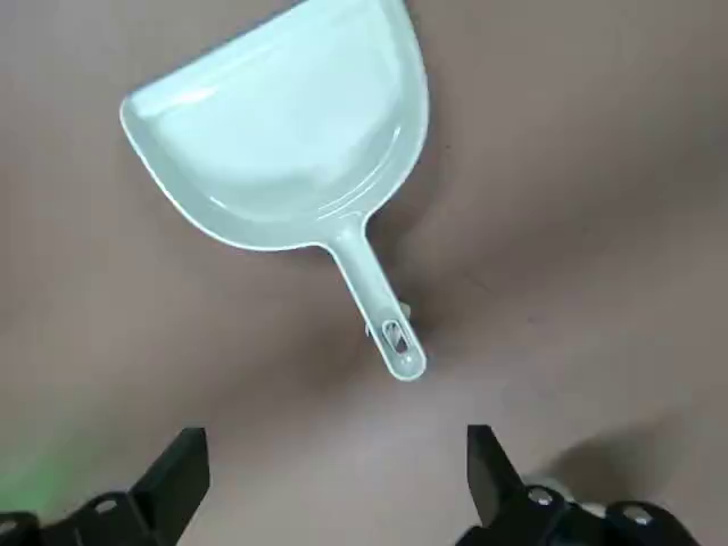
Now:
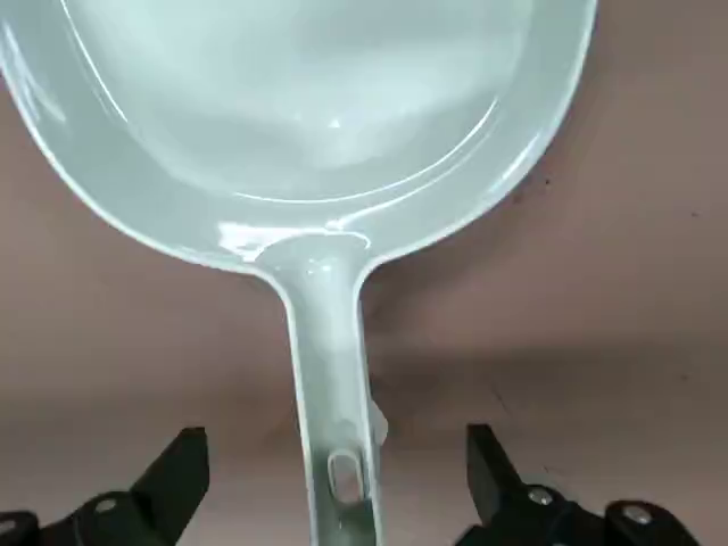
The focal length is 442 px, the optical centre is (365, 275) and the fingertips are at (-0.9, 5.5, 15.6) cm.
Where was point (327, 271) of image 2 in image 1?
[346, 234]
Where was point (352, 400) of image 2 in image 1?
[385, 297]
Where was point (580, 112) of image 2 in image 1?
[448, 103]
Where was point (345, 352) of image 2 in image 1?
[373, 274]
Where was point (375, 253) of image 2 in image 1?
[368, 214]
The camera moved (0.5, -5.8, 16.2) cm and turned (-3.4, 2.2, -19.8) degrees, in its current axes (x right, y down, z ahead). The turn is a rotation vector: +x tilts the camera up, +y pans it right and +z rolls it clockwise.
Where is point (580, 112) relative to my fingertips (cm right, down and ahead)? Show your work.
Same point in image 1: (448, 103)
Lens distortion: small
Corrected for the turn = (448, 103) rotated by (3.4, -2.2, 19.8) degrees = (491, 111)
Parallax in x = 491 - 580 = -89 px
Pixels from centre = 491 - 365 = 126 px
Depth = (focal length · move right - pixels from centre · move ahead) / parallax = (442 · 0.5 - 126 · 16.2) / (-89) = (221 - 2041.2) / (-89) = -1820.2 / (-89) = 20.5 cm
Right of the camera = (x - centre x) · depth / focal length = (580 - 365) · 20.5 / 442 = 10.0 cm
Down from the camera = (y - centre y) · depth / focal length = (112 - 275) · 20.5 / 442 = -7.6 cm
From the fingertips = (right, down, depth) - fingertips = (10.0, -7.6, 20.5) - (-0.9, 5.5, 15.6) = (10.9, -13.1, 4.9) cm
Between the fingers? no
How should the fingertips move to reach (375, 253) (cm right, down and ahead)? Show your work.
Same point in image 1: (368, 214)
Lens distortion: small
Corrected for the turn = (368, 214) rotated by (3.4, -2.2, 19.8) degrees = (377, 189)
Parallax in y = 189 - 253 = -64 px
Pixels from centre = 189 - 275 = -86 px
Depth = (focal length · move down - pixels from centre · move ahead) / parallax = (442 · (-5.8) - (-86) · 16.2) / (-64) = (-2563.6 - (-1393.2)) / (-64) = -1170.4 / (-64) = 18.3 cm
Right of the camera = (x - centre x) · depth / focal length = (375 - 365) · 18.3 / 442 = 0.4 cm
Down from the camera = (y - centre y) · depth / focal length = (253 - 275) · 18.3 / 442 = -0.9 cm
From the fingertips = (right, down, depth) - fingertips = (0.4, -0.9, 18.3) - (-0.9, 5.5, 15.6) = (1.3, -6.4, 2.7) cm
Between the fingers? no
